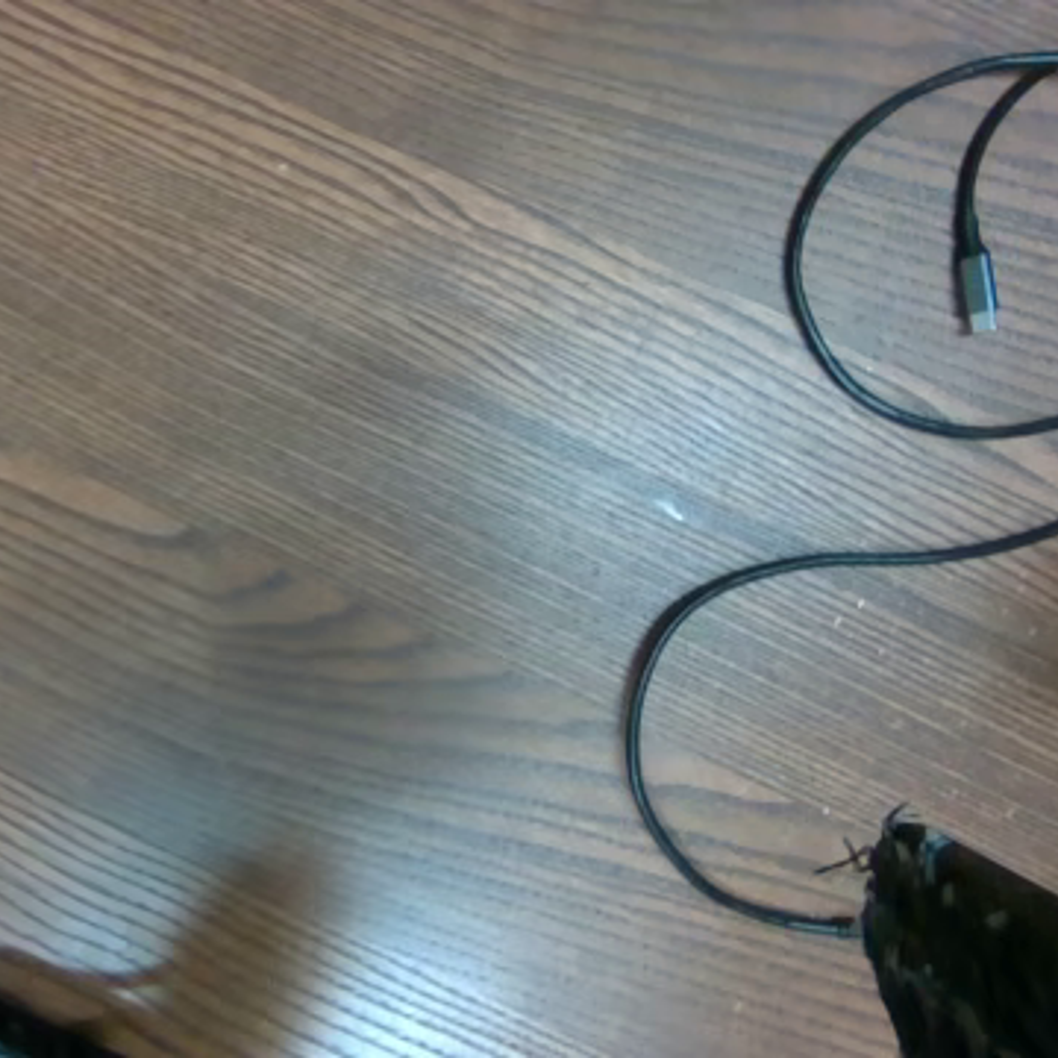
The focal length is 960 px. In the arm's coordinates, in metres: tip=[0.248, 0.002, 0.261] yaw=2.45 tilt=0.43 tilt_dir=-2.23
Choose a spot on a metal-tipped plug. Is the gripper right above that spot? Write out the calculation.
Metal-tipped plug: pixel (974, 268)
Spot straight below the gripper: (417, 604)
Error right in the image ≈ 0.202 m
Error up in the image ≈ 0.126 m
Image right, in the arm's axes = (cos(yaw), sin(yaw)) = (cos(2.45), sin(2.45)) = (-0.770, 0.638)
Image up, in the arm's axes = (-sin(yaw), cos(yaw)) = (-0.638, -0.770)
Move = error right × image right + error up × image up = 0.202 × (-0.770, 0.638) + 0.126 × (-0.638, -0.770) = (-0.236, 0.032) m
New position = tip + move = (0.248, 0.002) + (-0.236, 0.032) = (0.012, 0.034) m
Distance to move = √((-0.236)² + 0.032²) = 0.238 m
Lined up (within 0.02 m)? 0.238 ≥ 0.02, so no
